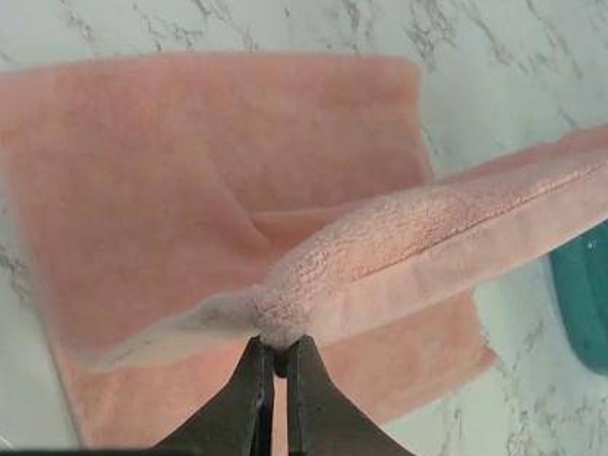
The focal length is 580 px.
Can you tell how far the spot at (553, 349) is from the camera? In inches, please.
About 22.0 in
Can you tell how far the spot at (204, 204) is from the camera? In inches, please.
About 16.4 in
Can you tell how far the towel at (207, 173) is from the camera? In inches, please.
About 16.7 in
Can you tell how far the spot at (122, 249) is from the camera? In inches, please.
About 14.9 in
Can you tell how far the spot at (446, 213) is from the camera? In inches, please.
About 6.8 in
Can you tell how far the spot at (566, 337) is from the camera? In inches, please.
About 22.6 in
